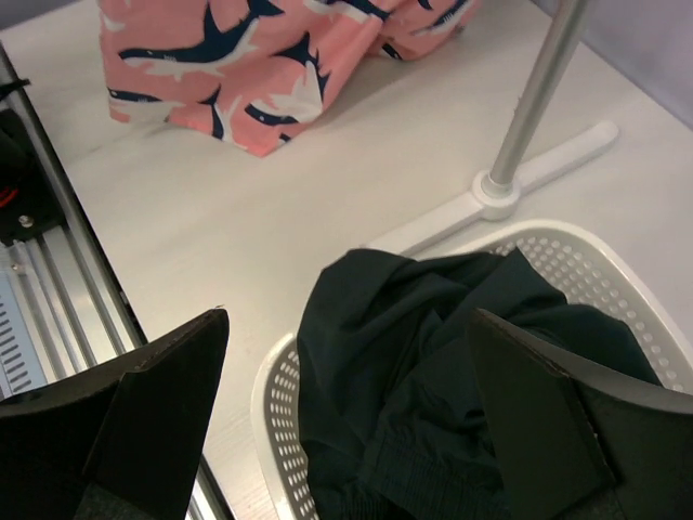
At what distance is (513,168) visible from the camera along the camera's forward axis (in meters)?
0.44

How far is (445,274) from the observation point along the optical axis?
0.37 m

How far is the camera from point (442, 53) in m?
0.60

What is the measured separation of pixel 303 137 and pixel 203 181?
138mm

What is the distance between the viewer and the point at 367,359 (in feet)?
1.04

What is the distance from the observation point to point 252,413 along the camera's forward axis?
33.2 cm

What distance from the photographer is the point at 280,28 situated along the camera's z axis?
0.45m

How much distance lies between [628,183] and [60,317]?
0.68 m

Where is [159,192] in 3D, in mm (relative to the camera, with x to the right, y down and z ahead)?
(-232, -88, 511)

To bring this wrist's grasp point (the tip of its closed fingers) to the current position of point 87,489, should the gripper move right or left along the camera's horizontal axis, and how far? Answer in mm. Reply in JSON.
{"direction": "left", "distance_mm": 43}

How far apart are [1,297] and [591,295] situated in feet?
2.04

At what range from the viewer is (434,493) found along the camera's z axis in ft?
0.91

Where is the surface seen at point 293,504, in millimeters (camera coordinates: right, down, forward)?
(-42, 176, 310)

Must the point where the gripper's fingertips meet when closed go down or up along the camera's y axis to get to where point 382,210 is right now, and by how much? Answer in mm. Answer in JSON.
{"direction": "up", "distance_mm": 83}

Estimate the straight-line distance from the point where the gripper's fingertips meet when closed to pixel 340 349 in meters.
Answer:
0.16

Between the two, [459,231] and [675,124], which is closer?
[459,231]

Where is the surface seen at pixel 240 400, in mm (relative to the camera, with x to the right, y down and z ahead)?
(-109, 134, 417)

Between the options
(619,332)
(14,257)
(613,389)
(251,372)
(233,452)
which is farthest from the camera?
(14,257)

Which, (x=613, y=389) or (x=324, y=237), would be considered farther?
(x=324, y=237)

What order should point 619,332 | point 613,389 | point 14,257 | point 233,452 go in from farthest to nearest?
point 14,257 → point 233,452 → point 619,332 → point 613,389

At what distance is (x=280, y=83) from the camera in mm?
521

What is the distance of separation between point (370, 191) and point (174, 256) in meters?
0.24

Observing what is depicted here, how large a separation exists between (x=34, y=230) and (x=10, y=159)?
8.4 cm

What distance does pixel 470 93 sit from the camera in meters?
0.57

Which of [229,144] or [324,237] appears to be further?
[229,144]

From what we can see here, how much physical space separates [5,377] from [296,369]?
0.30 m

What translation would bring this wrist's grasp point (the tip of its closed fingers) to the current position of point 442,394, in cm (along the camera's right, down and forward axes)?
(6.3, 6.8, 13.5)
